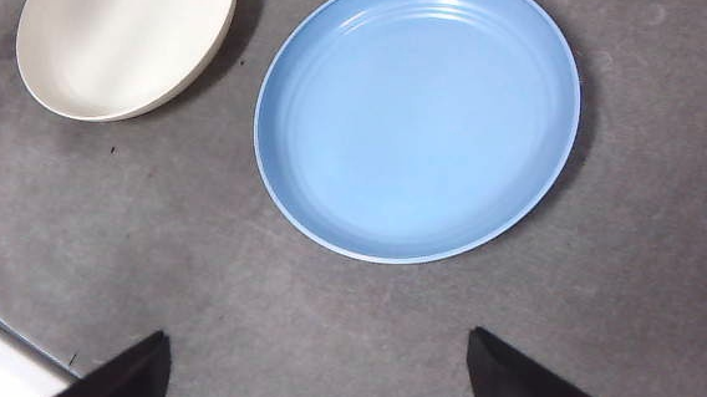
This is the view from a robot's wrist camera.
### The white plate near x=127, y=13: still ahead of the fingertips after they advance 30 centimetres in the direction they face? (yes/no)
Yes.

### Give the sideways, vertical and forward/back distances from the fingertips to the blue plate near x=417, y=108.
Right: 7 centimetres, up: 0 centimetres, forward: 27 centimetres.

### how much do we translate the arm in the plane perpendicular to the gripper's axis to target the white plate near x=127, y=13
Left: 16 centimetres, up: 6 centimetres.

